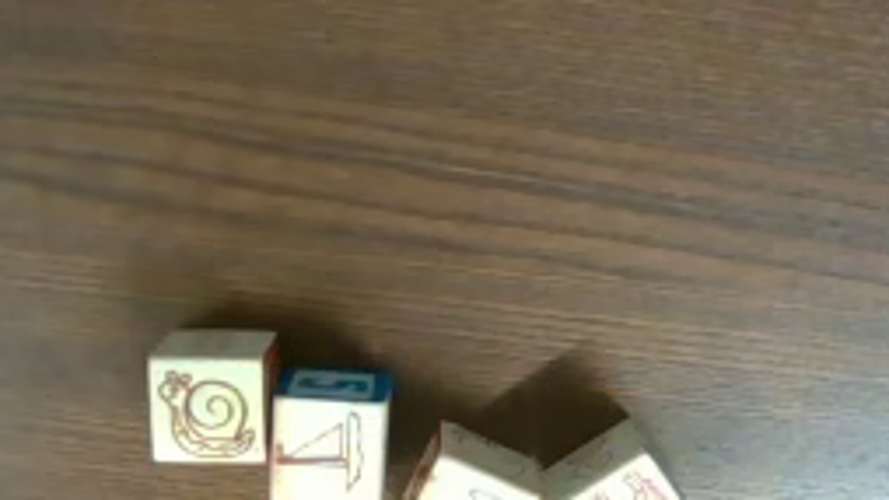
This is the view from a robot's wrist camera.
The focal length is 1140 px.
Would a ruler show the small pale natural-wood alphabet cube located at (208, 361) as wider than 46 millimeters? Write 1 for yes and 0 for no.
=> 0
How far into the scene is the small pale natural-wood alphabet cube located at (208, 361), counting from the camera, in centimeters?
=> It's 29.8 centimeters away.
